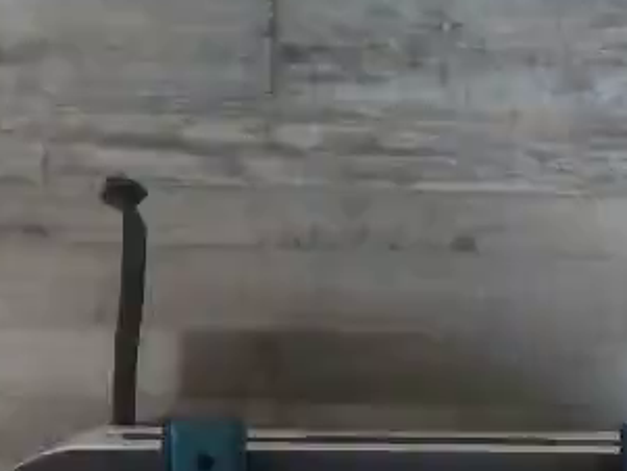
(1) How far back from the lens is point [575, 288]? I need it in centimeters.
Solution: 97.7
(2) How far back from the lens is point [265, 328]? I need it in centimeters.
Solution: 98.7
(3) How far back from the lens is point [23, 276]? I need it in centimeters.
Solution: 99.9
(4) How far back from the lens is point [117, 146]? I need it in centimeters.
Solution: 99.8
(5) How far back from the lens is point [361, 115]? I need it in centimeters.
Solution: 98.8
(6) How far back from the lens is point [623, 292]? I need it in centimeters.
Solution: 97.5
